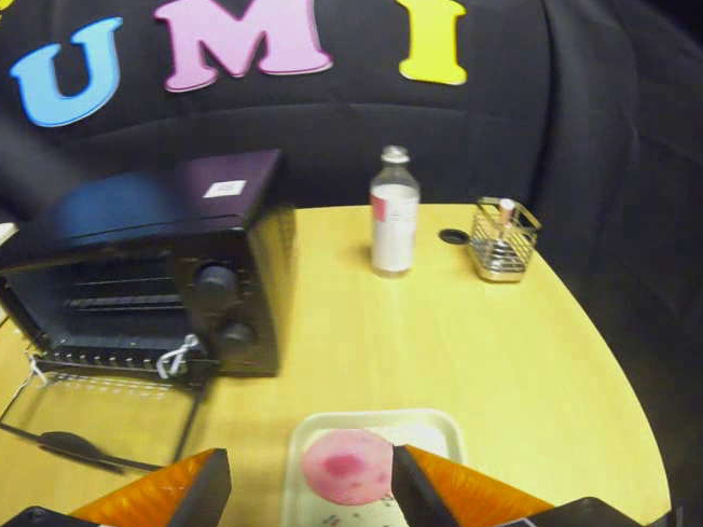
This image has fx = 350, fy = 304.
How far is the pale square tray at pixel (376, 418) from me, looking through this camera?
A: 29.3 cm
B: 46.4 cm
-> A: 29.3 cm
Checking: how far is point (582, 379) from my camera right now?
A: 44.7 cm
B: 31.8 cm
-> B: 31.8 cm
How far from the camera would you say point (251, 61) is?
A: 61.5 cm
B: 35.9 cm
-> A: 61.5 cm
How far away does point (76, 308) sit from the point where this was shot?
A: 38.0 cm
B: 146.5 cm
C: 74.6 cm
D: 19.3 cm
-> A: 38.0 cm
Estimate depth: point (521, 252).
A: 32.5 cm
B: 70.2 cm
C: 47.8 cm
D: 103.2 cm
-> C: 47.8 cm
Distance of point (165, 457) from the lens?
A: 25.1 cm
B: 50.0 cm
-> A: 25.1 cm
